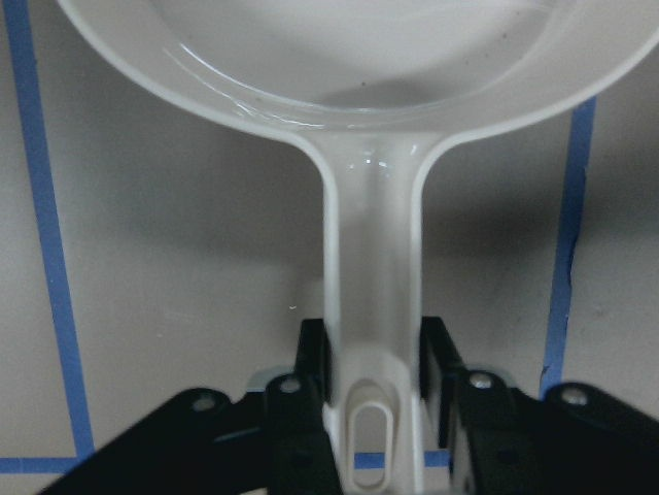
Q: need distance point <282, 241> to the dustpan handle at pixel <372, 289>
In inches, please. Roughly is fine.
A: 3
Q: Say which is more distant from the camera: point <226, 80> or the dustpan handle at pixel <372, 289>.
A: point <226, 80>
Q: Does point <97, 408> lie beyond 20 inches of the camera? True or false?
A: False.
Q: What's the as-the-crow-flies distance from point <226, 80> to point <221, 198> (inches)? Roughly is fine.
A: 2
